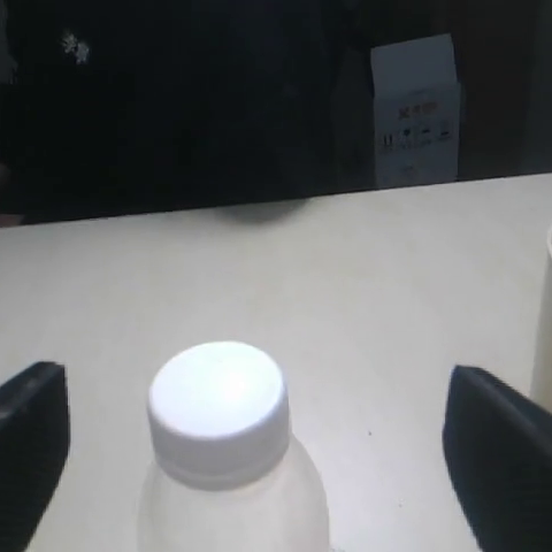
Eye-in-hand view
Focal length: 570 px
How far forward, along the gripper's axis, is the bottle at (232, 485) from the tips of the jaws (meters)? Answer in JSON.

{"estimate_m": 0.024}

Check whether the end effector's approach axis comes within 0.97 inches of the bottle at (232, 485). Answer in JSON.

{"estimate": false}

